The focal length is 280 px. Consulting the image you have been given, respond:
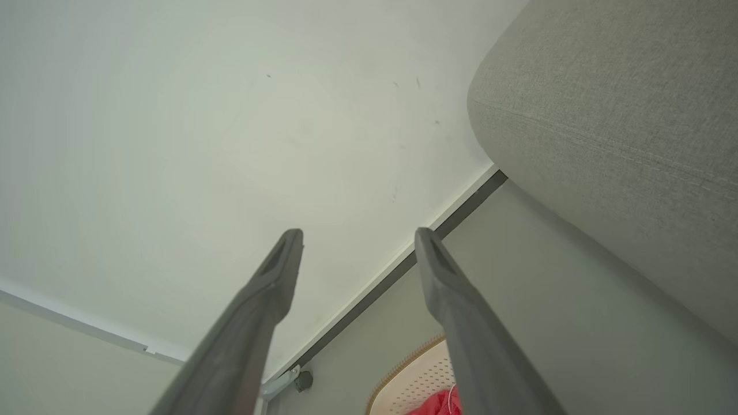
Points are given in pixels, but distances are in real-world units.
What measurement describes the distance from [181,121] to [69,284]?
63.2cm

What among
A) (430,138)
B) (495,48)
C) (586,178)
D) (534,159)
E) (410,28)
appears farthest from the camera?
(430,138)

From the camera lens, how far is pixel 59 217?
64.5cm

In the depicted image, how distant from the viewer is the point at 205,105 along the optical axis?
0.553 meters

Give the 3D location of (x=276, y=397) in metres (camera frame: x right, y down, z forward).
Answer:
(-0.347, 0.623, 1.026)

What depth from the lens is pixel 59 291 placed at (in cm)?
76.9

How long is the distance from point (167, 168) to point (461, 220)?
71.0cm

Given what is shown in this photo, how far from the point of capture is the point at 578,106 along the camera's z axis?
0.241 meters

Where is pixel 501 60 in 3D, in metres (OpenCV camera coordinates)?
(0.169, -0.219, 0.365)

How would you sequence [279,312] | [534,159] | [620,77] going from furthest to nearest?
[534,159] > [620,77] > [279,312]

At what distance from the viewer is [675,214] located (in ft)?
0.586

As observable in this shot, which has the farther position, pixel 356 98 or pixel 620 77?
pixel 356 98

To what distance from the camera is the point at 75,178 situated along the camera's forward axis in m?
0.598

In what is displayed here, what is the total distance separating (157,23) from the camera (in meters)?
0.470

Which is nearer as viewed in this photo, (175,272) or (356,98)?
(356,98)

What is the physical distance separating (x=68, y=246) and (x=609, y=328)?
116.7 centimetres

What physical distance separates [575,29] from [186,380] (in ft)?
1.272

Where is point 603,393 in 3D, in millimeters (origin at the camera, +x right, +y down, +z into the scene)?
(317, 226, 372)

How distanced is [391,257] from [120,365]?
0.861m

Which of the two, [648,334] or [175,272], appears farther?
[175,272]

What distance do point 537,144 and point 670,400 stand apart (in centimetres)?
35.0

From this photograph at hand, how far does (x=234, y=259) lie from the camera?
0.761m

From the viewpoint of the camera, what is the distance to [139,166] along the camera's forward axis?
0.603 m
